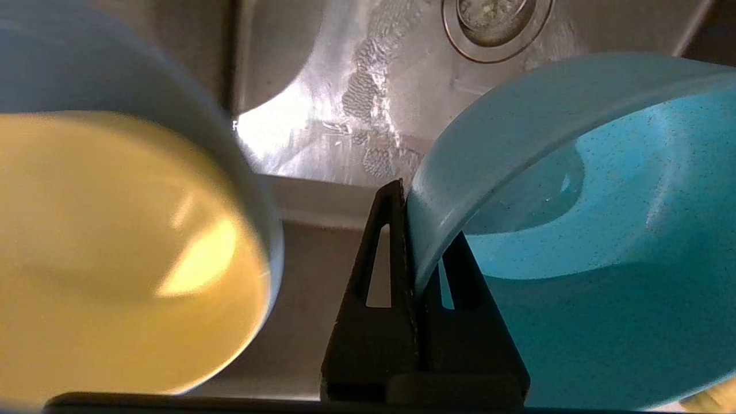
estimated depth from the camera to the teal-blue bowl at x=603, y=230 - 150 mm
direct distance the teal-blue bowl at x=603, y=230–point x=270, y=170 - 313 mm
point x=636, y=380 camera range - 127 mm
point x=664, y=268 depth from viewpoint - 138 mm
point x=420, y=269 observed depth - 87 mm
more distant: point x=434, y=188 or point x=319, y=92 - point x=319, y=92
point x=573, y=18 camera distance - 380 mm
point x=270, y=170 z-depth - 388 mm
